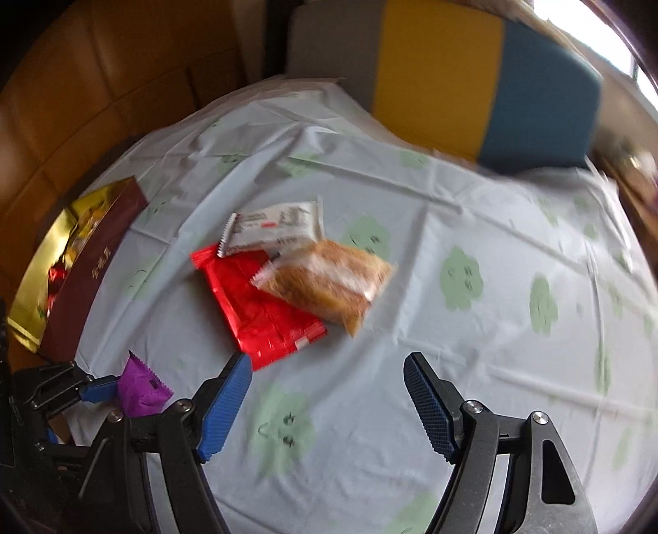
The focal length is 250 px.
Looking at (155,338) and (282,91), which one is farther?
(282,91)

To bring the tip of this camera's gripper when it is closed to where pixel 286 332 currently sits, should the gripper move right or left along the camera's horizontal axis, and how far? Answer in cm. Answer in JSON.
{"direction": "left", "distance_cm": 3.0}

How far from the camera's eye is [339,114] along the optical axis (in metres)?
0.53

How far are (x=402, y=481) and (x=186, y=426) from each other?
0.14m

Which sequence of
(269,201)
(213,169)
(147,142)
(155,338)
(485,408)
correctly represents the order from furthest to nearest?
(147,142) → (213,169) → (269,201) → (155,338) → (485,408)

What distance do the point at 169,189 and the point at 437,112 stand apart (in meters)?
0.75

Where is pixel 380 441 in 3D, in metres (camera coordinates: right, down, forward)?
(0.034, 0.100, 0.139)

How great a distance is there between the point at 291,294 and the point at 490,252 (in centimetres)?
19.4

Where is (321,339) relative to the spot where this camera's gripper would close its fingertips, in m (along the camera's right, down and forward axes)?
(-0.005, 0.001, 0.049)

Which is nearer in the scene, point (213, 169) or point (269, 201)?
point (269, 201)

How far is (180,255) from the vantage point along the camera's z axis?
22.7 cm

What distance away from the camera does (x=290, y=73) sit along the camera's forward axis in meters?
0.69

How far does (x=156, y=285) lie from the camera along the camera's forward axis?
8.30 inches

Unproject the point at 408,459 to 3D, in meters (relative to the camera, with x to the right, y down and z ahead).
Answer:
(0.053, 0.113, 0.131)

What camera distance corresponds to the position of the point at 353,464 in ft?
0.43

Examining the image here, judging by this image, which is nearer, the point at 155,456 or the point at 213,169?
the point at 155,456

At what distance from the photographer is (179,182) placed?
29.7 cm

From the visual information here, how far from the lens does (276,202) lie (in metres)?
0.25

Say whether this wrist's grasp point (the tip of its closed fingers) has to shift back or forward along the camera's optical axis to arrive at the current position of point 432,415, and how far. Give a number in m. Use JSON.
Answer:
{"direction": "back", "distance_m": 0.052}

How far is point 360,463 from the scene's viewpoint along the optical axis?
0.13 metres

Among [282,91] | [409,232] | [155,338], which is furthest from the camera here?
[282,91]

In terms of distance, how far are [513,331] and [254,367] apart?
8.30 inches

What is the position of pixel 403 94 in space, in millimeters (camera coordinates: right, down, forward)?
(241, -607, 599)

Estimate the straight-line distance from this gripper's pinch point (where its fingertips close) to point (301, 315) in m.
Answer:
0.06

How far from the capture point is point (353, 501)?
4.61 inches

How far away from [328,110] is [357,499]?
645 mm
